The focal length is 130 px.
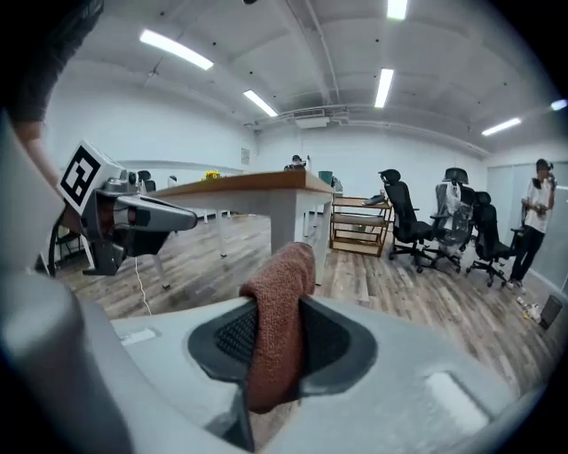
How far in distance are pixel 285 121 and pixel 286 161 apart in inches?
55.08

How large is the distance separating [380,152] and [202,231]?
4958mm

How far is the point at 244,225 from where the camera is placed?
2.852 meters

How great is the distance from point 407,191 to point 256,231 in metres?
2.278

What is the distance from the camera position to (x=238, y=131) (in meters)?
3.684

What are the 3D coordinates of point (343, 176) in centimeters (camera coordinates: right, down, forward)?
(173.6, -156.1, 369.2)

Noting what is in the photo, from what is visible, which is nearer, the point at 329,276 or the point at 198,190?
the point at 198,190

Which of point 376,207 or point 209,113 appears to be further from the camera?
point 209,113

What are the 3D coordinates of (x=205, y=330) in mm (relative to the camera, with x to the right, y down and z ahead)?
(-41, 51, 52)

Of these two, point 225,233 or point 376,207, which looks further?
point 225,233

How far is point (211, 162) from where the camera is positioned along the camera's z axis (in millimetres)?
3193

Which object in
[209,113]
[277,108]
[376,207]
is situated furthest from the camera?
[277,108]

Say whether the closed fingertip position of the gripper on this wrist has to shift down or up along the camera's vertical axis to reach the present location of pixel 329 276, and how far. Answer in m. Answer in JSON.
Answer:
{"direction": "down", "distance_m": 0.384}

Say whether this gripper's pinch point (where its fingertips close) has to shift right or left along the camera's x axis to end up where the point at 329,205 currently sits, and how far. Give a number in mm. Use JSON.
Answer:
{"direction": "right", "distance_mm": 299}

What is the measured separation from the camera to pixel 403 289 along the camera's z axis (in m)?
0.882

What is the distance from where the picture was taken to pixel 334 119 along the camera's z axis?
302.0 cm

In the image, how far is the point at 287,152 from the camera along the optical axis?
4.252 m

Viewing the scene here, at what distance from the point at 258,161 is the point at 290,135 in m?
1.543

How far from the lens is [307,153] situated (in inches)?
156.97

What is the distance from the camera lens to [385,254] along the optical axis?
1565 mm

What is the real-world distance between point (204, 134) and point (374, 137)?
474.7cm

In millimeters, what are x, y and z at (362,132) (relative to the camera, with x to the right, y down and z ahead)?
(2275, -2869, 3159)

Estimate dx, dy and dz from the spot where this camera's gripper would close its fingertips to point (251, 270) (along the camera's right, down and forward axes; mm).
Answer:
(-323, 352, 1128)

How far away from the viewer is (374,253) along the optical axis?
1.485m

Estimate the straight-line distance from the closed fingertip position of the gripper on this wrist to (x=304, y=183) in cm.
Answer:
14.6

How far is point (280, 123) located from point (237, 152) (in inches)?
70.76

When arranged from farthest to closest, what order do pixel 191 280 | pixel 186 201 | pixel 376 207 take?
pixel 376 207 > pixel 191 280 > pixel 186 201
